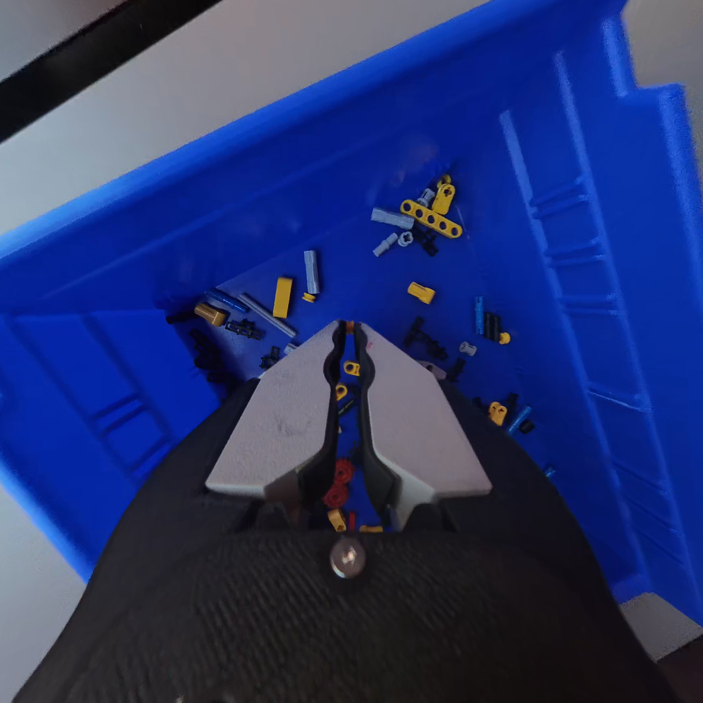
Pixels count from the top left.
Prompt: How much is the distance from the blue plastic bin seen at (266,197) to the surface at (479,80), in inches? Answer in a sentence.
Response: In the real scene, the blue plastic bin seen at (266,197) and the surface at (479,80) are separated by 3.0 in, point to point.

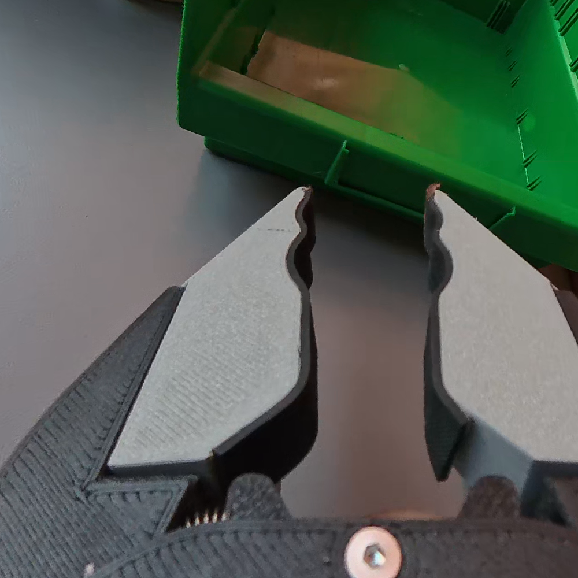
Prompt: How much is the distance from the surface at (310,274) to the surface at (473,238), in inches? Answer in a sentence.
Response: In the real scene, the surface at (310,274) and the surface at (473,238) are separated by 1.6 in, point to point.

